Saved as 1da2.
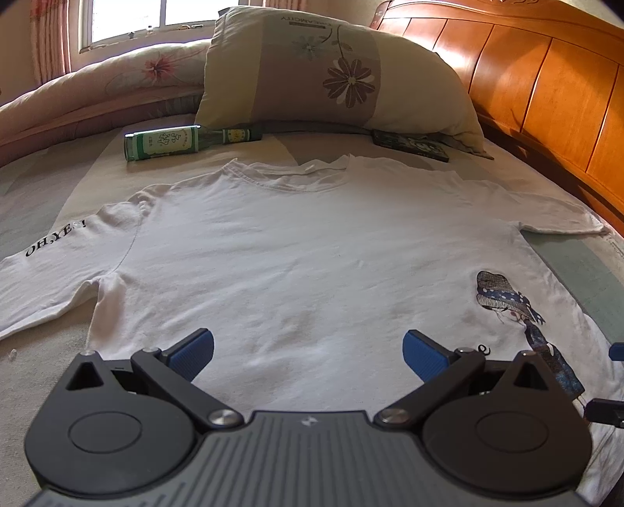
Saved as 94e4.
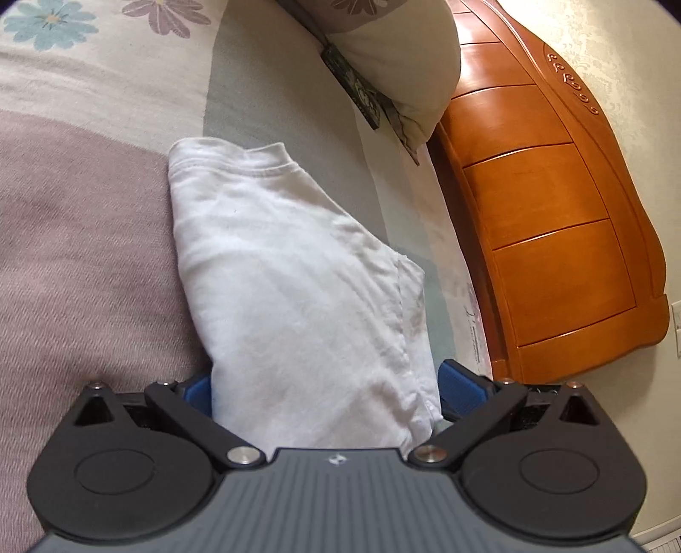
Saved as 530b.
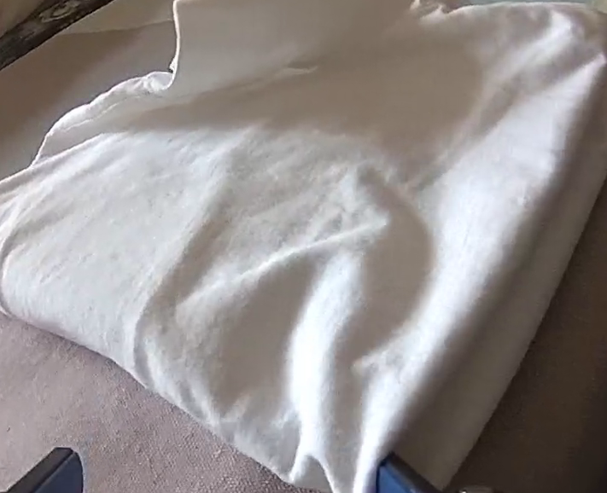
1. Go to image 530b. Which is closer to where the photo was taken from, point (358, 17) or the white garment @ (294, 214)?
The white garment @ (294, 214), it seems.
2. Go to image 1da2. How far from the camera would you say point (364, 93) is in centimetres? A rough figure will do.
About 50 centimeters.
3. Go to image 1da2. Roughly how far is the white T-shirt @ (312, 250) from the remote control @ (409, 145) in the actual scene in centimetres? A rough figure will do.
It comes to 40 centimeters.
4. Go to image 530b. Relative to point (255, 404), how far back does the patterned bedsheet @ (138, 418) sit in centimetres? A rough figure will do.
Just about 3 centimeters.
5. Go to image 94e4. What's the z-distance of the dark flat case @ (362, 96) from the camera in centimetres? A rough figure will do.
About 46 centimeters from the camera.
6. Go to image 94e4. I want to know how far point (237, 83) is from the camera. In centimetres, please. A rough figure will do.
I'd say 20 centimeters.
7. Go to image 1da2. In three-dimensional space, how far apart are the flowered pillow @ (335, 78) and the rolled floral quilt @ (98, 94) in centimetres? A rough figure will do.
~58 centimeters
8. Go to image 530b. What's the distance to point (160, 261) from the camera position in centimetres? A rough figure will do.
That's 21 centimeters.
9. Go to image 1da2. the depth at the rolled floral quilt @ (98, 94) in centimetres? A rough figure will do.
Maybe 49 centimeters.
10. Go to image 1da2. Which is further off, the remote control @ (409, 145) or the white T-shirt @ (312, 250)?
The remote control is more distant.
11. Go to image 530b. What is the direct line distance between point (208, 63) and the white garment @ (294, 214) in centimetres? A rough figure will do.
~10 centimeters
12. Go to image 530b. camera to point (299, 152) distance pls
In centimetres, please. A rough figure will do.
The depth is 23 centimeters.
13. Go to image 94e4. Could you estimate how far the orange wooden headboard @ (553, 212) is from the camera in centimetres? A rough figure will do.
Roughly 70 centimeters.
